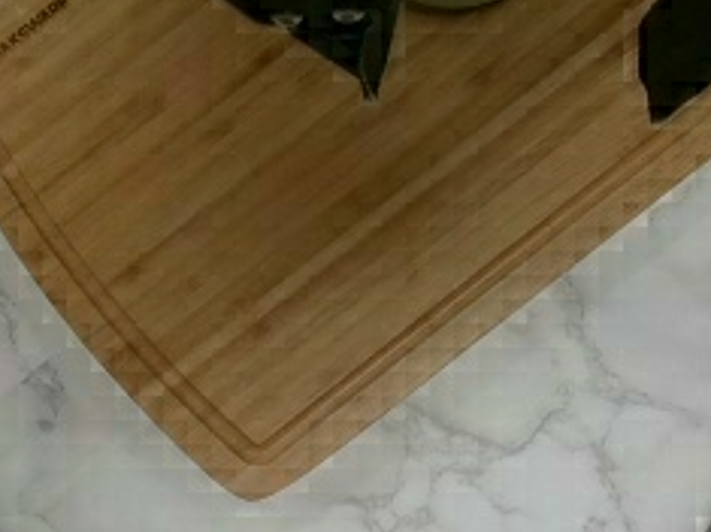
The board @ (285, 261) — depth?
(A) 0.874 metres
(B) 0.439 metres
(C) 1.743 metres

B

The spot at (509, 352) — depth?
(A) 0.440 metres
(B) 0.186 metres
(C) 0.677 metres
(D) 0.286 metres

A

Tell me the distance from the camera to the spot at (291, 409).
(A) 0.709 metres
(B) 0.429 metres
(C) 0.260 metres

B

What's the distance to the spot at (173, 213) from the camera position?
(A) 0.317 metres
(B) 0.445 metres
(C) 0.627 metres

B

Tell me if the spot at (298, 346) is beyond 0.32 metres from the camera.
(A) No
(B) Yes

B

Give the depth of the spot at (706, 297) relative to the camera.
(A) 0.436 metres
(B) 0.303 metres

A

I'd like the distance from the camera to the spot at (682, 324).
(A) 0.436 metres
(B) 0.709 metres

A

